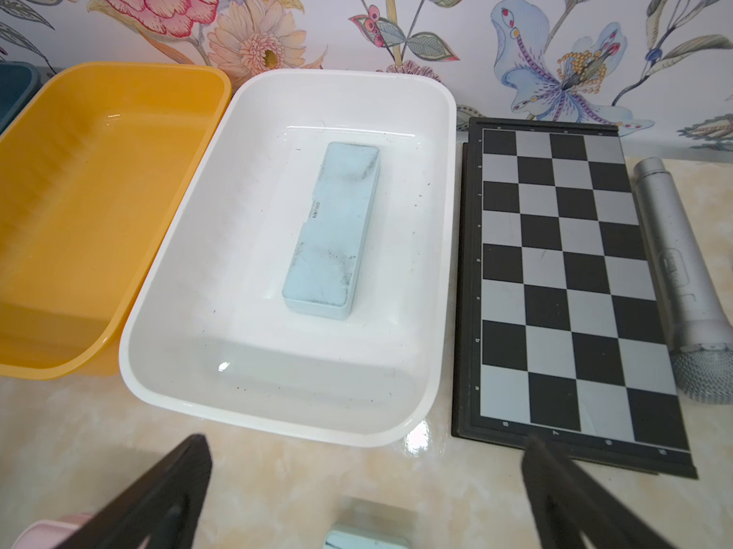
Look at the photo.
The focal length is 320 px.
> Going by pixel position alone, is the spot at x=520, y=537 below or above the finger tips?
Below
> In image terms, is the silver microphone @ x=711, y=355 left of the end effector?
No
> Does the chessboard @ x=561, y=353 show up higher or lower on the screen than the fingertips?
Higher
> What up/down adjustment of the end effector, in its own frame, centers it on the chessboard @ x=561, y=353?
Down: 0.08 m
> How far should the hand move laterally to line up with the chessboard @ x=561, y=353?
Right: 0.15 m
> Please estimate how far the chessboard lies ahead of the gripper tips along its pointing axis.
0.15 m
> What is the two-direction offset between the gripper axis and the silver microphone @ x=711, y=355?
Right: 0.26 m and down: 0.07 m
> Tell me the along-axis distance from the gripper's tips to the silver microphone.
0.13 m
